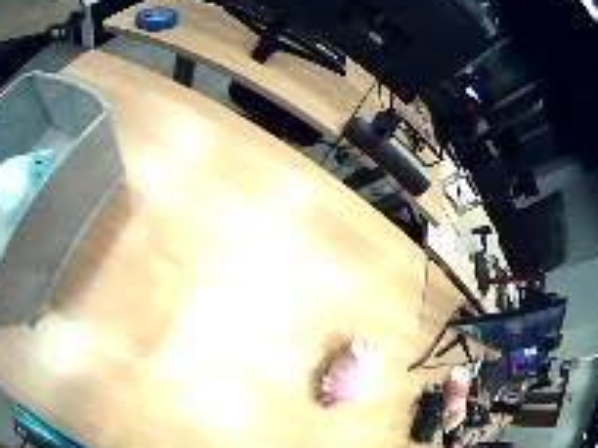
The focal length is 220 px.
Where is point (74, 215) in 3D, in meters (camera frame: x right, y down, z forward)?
(-0.323, -0.018, 0.217)

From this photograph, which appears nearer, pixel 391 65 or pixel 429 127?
pixel 391 65

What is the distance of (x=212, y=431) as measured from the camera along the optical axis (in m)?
0.267

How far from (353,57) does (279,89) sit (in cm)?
22.7

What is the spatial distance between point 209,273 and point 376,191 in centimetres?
160.8

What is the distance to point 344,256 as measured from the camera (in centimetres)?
51.7

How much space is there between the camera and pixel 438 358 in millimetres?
688

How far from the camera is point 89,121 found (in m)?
0.223

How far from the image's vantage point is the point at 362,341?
404 millimetres

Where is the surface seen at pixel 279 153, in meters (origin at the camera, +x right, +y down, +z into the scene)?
(-0.042, -0.168, 0.510)

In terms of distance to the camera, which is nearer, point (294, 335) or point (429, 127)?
point (294, 335)

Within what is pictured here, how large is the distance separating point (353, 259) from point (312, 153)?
117.4cm

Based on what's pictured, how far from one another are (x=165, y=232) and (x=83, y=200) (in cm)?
14.7

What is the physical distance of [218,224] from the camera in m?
0.388

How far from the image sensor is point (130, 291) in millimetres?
278

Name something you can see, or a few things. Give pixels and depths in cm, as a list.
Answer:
- grey rectangular container [74, 153]: 16.7 cm
- light wooden table [215, 308]: 34.2 cm

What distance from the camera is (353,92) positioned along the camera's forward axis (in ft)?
2.162
